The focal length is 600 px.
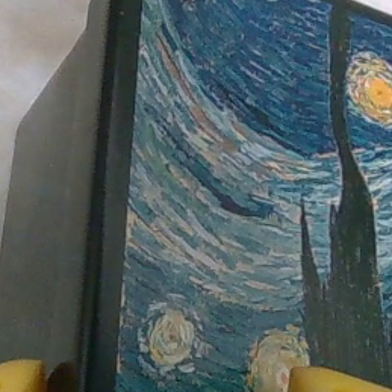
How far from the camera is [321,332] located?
4.07 inches

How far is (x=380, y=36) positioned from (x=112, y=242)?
79 mm

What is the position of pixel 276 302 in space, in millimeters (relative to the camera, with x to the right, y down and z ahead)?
(13, 18, 100)

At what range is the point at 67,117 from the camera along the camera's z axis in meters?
0.116

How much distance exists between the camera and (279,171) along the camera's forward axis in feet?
0.354

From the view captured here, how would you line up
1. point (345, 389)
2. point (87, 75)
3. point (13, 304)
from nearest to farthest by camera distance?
point (345, 389) → point (87, 75) → point (13, 304)

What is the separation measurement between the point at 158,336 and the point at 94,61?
0.156 ft

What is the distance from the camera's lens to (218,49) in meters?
0.109

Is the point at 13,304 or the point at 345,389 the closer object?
the point at 345,389

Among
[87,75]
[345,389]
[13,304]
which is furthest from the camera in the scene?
[13,304]

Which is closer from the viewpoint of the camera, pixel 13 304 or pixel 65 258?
pixel 65 258

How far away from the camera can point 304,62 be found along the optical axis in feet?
0.387

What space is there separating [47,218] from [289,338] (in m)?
0.050

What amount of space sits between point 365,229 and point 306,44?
3.8cm

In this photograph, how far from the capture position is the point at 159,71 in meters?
0.102

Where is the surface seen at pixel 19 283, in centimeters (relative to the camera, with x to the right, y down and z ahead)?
(-3.9, 1.9, 13.0)

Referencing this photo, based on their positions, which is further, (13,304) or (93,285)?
(13,304)

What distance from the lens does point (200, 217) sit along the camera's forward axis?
9.8cm

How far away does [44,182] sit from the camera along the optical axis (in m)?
0.122

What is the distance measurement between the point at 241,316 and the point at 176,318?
0.46 inches

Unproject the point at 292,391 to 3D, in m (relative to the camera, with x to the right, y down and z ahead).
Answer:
(0.014, 0.029, 0.091)

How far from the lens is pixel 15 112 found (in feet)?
0.575

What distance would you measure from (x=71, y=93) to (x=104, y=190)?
1.31 inches
